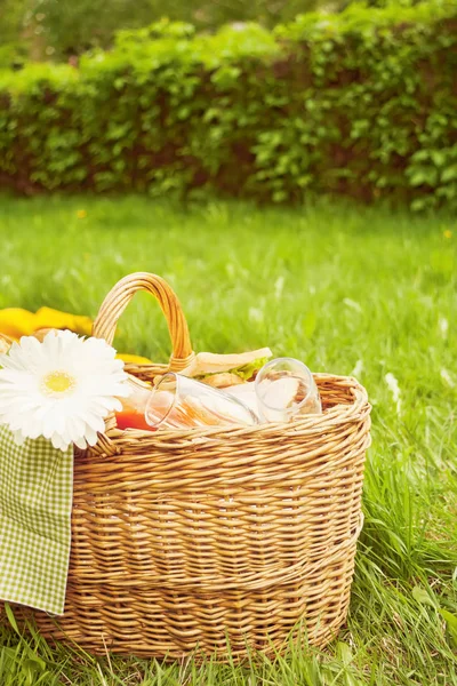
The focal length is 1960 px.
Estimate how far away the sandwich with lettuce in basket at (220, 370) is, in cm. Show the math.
Edge pixels: (180, 372), (262, 366)
True span ≈ 8.5 cm
Span in pixels = √((262 − 180)² + (372 − 366)²) = 82 px
Depth = focal length × true span / span in pixels = 1960 × 8.5 / 82 = 203.2 cm
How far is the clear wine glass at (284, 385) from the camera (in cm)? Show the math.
Edge pixels: (255, 389), (317, 389)
True span ≈ 6.0 cm
Span in pixels = 317 − 255 = 62 px
Depth = focal length × true span / span in pixels = 1960 × 6.0 / 62 = 189.7 cm
